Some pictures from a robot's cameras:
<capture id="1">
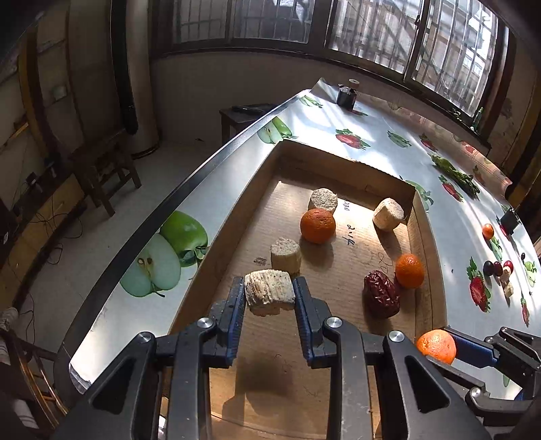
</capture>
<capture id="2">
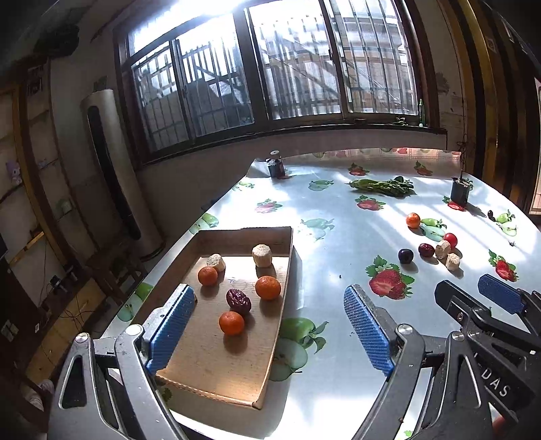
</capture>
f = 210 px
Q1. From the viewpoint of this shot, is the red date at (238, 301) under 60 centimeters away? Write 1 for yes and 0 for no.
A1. 1

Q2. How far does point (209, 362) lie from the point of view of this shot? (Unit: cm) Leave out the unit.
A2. 21.0

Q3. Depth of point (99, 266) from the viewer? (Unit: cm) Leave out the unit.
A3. 107.8

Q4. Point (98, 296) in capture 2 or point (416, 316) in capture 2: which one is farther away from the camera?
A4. point (98, 296) in capture 2

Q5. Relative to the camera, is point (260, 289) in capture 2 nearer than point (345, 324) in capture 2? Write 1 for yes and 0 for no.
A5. 0

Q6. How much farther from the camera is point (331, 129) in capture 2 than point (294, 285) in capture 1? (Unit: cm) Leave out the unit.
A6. 110.9

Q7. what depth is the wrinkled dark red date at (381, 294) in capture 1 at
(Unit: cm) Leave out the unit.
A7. 14.8

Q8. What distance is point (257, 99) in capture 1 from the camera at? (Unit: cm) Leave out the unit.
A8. 124.8

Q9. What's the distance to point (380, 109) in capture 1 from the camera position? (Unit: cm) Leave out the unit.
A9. 53.9

